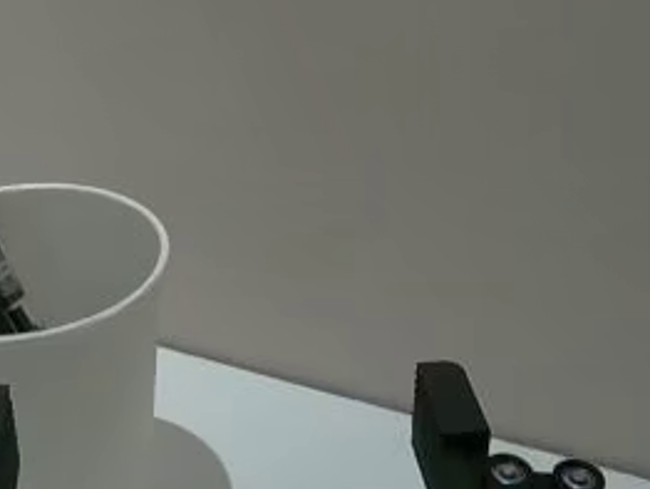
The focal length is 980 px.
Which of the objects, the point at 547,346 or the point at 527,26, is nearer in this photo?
the point at 527,26

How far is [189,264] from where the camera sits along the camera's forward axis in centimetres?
40.2

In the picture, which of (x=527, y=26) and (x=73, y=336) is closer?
(x=73, y=336)

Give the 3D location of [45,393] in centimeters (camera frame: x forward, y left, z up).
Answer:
(25.3, 7.3, -3.9)

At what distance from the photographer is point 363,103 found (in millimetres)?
340

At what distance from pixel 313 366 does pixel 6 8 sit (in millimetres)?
190

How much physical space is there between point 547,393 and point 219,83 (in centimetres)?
16.1

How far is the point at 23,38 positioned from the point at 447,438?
279 mm

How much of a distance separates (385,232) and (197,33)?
0.099 metres

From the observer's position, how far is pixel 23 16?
0.375 meters

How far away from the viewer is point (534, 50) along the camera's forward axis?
0.310 meters

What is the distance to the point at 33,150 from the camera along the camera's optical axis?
40.5 centimetres

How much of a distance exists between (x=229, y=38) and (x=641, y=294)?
162 mm

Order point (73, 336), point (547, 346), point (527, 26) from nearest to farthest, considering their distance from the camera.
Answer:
point (73, 336), point (527, 26), point (547, 346)

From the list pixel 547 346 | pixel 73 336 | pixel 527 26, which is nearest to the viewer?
pixel 73 336

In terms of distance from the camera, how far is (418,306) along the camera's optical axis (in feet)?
1.216

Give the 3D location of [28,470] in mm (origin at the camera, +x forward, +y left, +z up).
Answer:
(267, 81, -62)

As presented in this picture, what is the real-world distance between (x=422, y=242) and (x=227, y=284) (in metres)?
0.087

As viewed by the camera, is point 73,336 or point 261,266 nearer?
point 73,336

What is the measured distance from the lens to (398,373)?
38.8 cm

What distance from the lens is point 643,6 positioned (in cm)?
29.3

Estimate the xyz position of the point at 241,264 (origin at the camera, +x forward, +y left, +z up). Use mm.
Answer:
(392, 34, -7)

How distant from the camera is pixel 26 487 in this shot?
27.1 centimetres
